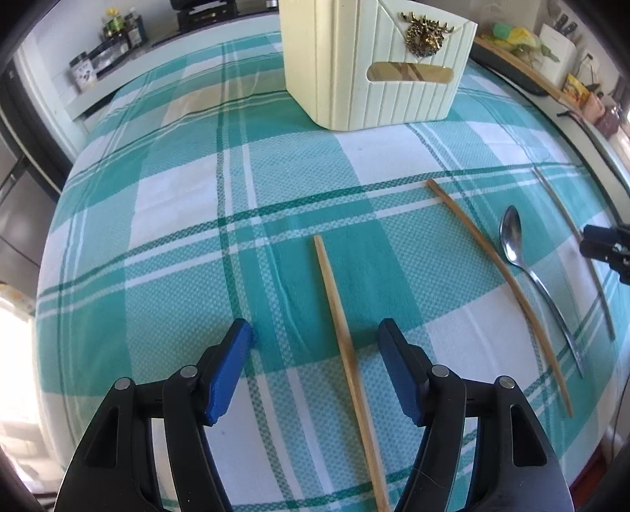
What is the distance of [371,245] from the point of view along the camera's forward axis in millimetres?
141

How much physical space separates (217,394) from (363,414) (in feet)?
0.236

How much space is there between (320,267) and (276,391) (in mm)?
71

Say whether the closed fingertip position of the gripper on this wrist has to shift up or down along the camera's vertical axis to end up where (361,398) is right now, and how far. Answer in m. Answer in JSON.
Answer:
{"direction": "down", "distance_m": 0.033}

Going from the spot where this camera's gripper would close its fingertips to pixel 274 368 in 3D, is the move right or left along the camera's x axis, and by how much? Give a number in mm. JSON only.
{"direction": "left", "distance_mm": 19}

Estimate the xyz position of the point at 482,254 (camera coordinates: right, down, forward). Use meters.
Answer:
(0.115, -0.004, 0.137)

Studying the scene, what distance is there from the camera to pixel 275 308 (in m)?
0.126

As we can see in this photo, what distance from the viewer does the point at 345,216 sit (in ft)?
0.491

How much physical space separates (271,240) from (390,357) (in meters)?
0.093

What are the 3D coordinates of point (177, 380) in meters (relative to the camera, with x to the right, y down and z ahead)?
(-0.047, 0.042, 0.068)

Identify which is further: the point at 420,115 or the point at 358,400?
the point at 420,115

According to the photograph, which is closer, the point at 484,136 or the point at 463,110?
the point at 484,136

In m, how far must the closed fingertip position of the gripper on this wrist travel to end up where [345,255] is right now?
0.043

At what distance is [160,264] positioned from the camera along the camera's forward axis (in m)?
0.138

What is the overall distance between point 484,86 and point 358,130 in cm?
36.7

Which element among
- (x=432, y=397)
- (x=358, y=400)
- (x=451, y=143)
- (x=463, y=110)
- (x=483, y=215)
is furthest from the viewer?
(x=463, y=110)

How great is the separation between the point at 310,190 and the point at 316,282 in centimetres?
6.6

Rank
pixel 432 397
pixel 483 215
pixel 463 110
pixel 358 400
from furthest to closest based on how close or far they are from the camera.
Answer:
1. pixel 463 110
2. pixel 483 215
3. pixel 358 400
4. pixel 432 397

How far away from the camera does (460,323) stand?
11.9 centimetres

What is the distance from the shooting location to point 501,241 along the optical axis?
0.417 ft

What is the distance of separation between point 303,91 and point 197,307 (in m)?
0.198

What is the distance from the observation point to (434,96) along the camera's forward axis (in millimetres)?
169

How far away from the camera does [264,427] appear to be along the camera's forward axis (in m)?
0.099

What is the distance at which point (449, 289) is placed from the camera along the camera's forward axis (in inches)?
5.03

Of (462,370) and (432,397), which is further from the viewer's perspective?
(462,370)

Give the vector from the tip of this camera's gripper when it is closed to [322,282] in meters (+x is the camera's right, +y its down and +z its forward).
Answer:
(0.005, -0.023, 0.001)

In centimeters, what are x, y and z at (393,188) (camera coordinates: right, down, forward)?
(5.7, -5.1, 16.0)
